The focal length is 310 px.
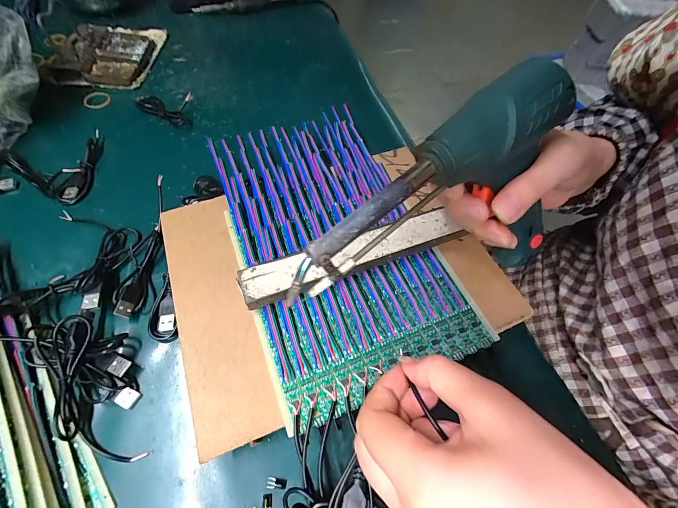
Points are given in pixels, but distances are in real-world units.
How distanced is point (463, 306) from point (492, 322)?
0.95 inches

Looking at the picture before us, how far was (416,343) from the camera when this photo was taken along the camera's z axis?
0.226 metres

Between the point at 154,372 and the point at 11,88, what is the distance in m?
0.367

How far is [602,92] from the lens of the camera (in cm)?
140.6

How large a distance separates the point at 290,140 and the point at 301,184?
6.4cm

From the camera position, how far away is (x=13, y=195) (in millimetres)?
333

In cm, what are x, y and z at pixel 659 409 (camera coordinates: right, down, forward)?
(20.1, 9.8, 19.2)

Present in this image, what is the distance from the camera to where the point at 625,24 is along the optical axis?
114.9cm

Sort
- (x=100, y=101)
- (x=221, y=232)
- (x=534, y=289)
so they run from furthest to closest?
(x=100, y=101)
(x=534, y=289)
(x=221, y=232)

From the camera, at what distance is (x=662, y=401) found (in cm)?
19.0

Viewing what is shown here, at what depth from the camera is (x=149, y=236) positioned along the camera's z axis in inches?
11.85

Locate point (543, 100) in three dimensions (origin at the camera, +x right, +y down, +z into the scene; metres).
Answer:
(0.108, -0.081, 0.162)

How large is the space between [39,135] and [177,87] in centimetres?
17.9

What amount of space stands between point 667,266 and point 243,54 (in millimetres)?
559

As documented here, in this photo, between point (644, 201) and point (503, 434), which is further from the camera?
point (644, 201)

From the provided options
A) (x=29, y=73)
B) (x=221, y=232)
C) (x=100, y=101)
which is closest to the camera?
(x=221, y=232)

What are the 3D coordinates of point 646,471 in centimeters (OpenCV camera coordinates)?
(23.5, 16.6, 23.4)

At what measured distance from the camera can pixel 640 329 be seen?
202 mm

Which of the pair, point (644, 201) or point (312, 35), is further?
point (312, 35)

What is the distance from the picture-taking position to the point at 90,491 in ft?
0.667

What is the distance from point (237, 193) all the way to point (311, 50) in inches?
14.47

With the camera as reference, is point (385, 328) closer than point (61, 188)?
Yes

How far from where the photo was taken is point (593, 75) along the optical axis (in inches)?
53.47
